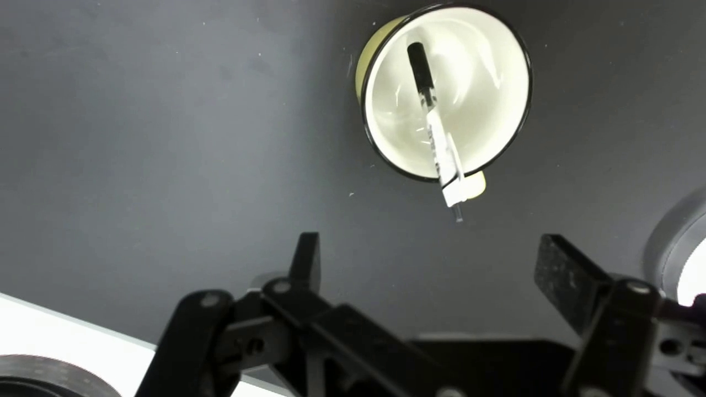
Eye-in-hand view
Give me the range from the camera to the handle at (475,186). A rough figure will do.
=> 26 centimeters.
Give me the range from the camera to the pen at (435,130). A rough figure will do.
=> 24 centimeters.
Give me the range from the camera to the point at (598,141). A rough figure will do.
=> 34 centimeters.
